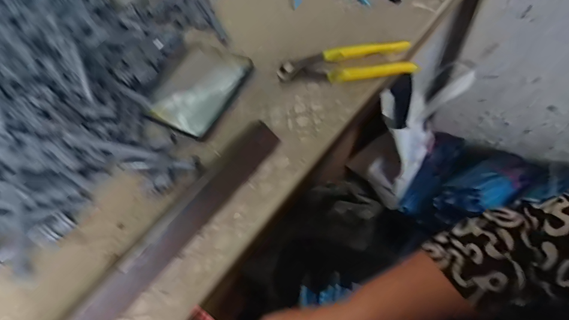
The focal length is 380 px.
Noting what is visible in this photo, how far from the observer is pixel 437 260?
339 mm

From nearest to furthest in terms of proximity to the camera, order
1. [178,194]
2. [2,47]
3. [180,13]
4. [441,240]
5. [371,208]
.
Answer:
1. [441,240]
2. [178,194]
3. [2,47]
4. [180,13]
5. [371,208]

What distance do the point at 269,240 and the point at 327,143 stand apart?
0.573 m

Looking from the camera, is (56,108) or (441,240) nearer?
(441,240)

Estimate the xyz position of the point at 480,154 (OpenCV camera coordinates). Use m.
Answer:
(0.513, -0.015, 1.002)

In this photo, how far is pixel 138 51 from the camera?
1.627 feet

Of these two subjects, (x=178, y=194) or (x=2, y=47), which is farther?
(x=2, y=47)

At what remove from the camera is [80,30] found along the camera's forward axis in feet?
1.664

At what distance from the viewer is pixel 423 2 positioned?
519 millimetres

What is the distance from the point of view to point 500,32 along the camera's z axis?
0.731 meters

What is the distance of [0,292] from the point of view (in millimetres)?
382

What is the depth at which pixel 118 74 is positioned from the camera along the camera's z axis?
48.6 centimetres

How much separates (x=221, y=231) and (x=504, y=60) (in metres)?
0.696

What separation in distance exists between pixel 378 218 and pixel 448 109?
346 millimetres

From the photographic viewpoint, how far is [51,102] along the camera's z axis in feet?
1.453

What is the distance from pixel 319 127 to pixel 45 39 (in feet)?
1.167

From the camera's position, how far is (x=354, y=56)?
474 millimetres

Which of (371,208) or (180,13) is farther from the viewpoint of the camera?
(371,208)

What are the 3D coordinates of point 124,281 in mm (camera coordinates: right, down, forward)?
(-152, 116, 363)

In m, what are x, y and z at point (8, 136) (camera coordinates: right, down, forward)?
(-0.303, -0.026, 0.419)

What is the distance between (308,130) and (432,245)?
0.180 metres

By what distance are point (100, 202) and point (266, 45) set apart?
0.290 m

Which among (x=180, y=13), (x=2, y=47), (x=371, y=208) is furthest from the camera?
(x=371, y=208)
